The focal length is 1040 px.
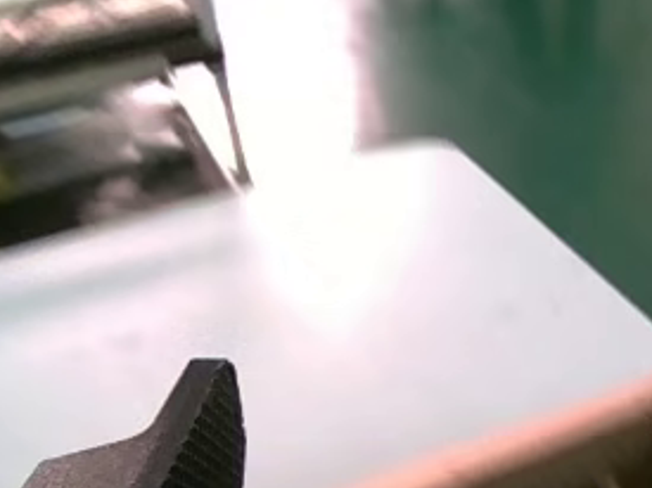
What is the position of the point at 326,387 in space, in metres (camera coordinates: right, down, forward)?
(0.002, 0.124, 0.894)

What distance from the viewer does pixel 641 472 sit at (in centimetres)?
42.0

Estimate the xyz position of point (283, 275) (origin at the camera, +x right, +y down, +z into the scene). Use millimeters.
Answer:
(-39, 34, 1056)

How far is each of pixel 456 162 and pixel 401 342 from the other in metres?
0.353

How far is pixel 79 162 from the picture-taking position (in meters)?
2.146

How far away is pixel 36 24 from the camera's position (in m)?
1.489

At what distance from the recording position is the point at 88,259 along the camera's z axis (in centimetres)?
114.3

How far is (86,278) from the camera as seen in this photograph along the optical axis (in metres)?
1.112

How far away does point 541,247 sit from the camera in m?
1.038

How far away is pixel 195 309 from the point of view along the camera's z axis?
1.028 m

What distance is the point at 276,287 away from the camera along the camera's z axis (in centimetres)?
104.1

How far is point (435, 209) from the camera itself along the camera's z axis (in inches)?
44.61

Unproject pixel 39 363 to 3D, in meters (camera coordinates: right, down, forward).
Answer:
(-0.257, 0.112, 0.994)

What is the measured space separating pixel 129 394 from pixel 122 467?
82.7cm
